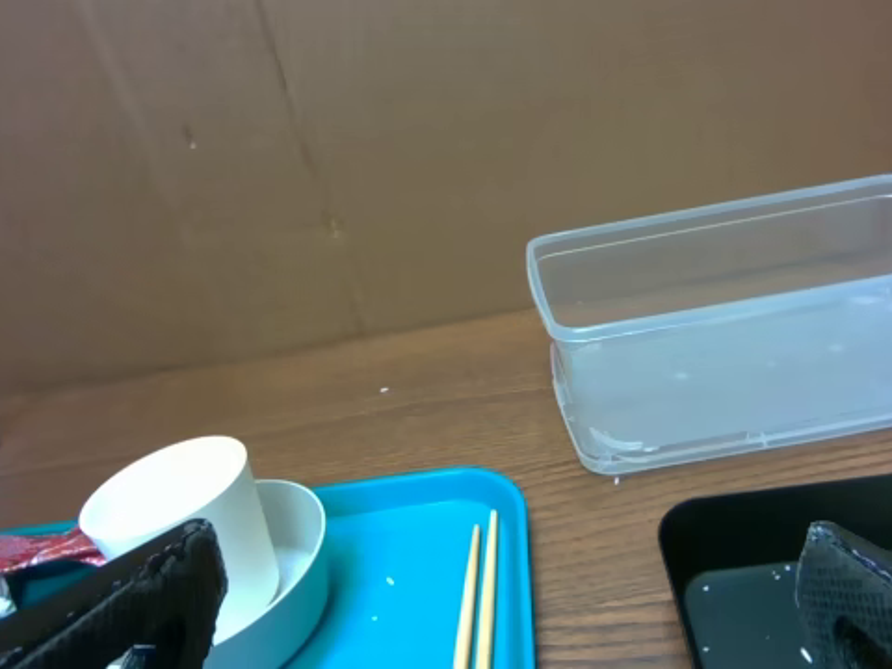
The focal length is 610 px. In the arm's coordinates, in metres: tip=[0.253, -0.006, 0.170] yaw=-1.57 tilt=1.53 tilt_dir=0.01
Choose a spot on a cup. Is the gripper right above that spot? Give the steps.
Cup: pixel (188, 482)
Spot straight below the gripper: below the picture
Gap right in the picture ≈ -0.175 m
Gap up in the picture ≈ 0.157 m
Picture right, in the arm's axes = (cos(yaw), sin(yaw)) = (cos(-1.57), sin(-1.57)) = (0.001, -1.000)
Picture up, in the arm's axes = (-sin(yaw), cos(yaw)) = (1.000, 0.001)
Move = gap right × picture right + gap up × picture up = -0.175 × (0.001, -1.000) + 0.157 × (1.000, 0.001) = (0.157, 0.175) m
Target = tip + move = (0.253, -0.006) + (0.157, 0.175) = (0.410, 0.169) m
Distance to move = √(0.157² + 0.175²) = 0.235 m
Lined up (within 0.02 m)? 0.235 ≥ 0.02, so no
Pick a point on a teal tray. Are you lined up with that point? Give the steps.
Teal tray: pixel (404, 517)
Spot straight below the gripper: below the picture
Gap right in the picture ≈ -0.099 m
Gap up in the picture ≈ 0.211 m
Picture right, in the arm's axes = (cos(yaw), sin(yaw)) = (cos(-1.57), sin(-1.57)) = (0.001, -1.000)
Picture up, in the arm's axes = (-sin(yaw), cos(yaw)) = (1.000, 0.001)
Move = gap right × picture right + gap up × picture up = -0.099 × (0.001, -1.000) + 0.211 × (1.000, 0.001) = (0.211, 0.099) m
Target = tip + move = (0.253, -0.006) + (0.211, 0.099) = (0.464, 0.093) m
Distance to move = √(0.211² + 0.099²) = 0.233 m
Lined up (within 0.02 m)? 0.233 ≥ 0.02, so no
